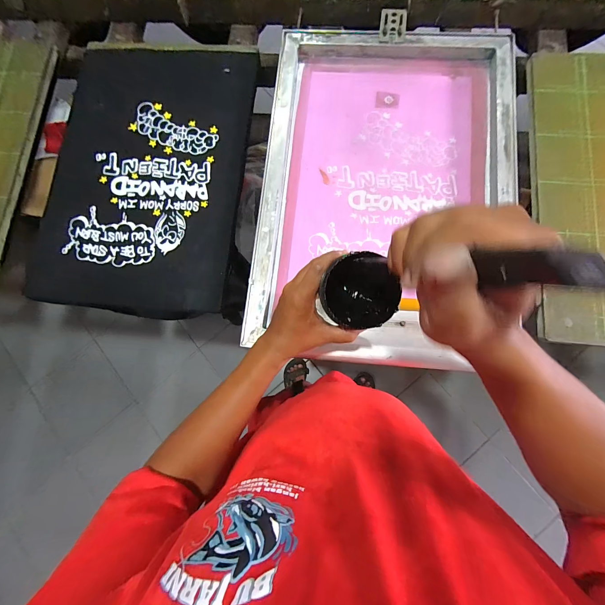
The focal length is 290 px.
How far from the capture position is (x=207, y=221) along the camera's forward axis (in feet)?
1.88

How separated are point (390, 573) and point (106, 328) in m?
1.96

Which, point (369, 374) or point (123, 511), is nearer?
point (123, 511)

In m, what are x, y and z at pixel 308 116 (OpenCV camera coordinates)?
(0.012, -0.382, 0.596)

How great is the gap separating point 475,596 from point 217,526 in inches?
6.48

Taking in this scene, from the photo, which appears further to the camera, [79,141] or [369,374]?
[369,374]

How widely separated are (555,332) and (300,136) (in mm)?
601

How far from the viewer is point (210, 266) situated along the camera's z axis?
21.93 inches

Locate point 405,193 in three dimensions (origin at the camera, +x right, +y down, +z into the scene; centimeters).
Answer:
(20.0, -21.2, 55.8)

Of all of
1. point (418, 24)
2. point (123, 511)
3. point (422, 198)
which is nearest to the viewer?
point (123, 511)

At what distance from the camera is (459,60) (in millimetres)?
596

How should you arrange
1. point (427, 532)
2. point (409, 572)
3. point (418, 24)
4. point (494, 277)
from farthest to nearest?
point (418, 24) → point (427, 532) → point (409, 572) → point (494, 277)

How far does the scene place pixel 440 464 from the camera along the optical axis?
278 millimetres

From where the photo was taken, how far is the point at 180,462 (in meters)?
0.32

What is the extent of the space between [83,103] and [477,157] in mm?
820

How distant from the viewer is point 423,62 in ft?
1.98

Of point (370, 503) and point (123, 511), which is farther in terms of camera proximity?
point (123, 511)

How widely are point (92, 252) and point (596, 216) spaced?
3.142 feet

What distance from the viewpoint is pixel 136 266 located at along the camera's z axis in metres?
0.56

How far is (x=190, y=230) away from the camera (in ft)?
1.88

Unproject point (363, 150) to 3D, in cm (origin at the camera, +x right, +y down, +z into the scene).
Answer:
(12.1, -30.5, 57.7)

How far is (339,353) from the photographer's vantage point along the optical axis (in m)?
0.46

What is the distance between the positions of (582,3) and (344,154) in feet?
1.79
